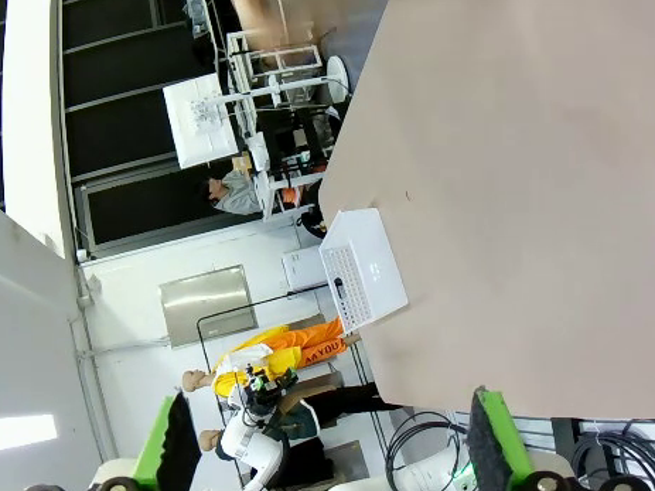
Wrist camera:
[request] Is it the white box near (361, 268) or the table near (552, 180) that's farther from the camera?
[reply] The white box is farther.
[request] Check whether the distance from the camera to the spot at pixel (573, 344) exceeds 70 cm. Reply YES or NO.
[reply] NO
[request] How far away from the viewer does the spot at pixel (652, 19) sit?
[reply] About 28.9 cm from the camera.
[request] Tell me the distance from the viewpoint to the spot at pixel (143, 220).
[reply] The depth is 435.9 cm.
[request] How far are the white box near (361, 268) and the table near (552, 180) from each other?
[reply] Just about 61.8 cm.
